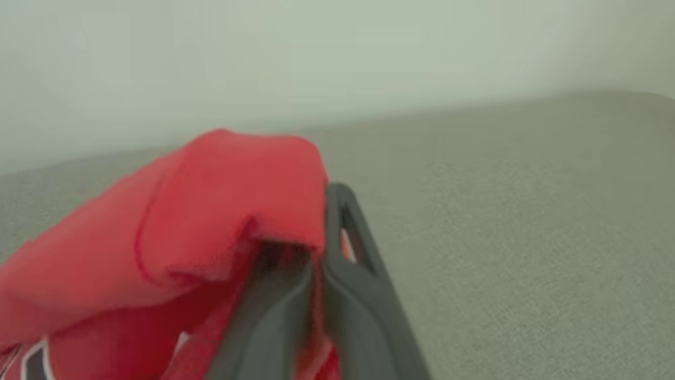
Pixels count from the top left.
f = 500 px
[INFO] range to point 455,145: 0.51 metres.
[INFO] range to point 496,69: 0.59 metres.
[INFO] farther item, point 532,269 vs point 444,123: Point 444,123.
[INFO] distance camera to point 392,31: 0.48 metres.
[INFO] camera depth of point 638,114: 0.66 metres.
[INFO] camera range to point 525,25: 0.55 metres.
